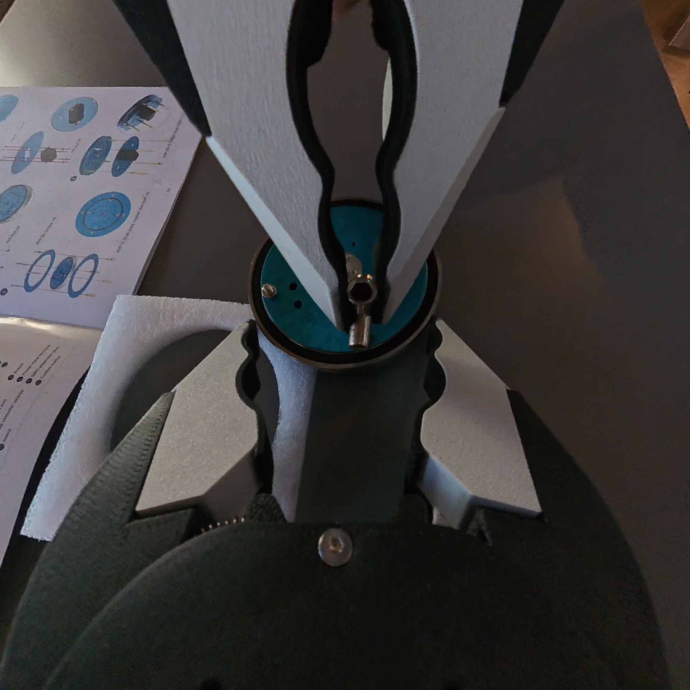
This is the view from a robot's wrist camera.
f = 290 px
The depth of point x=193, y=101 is 5.8cm.
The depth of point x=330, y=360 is 12.9cm.
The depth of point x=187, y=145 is 21.5cm.
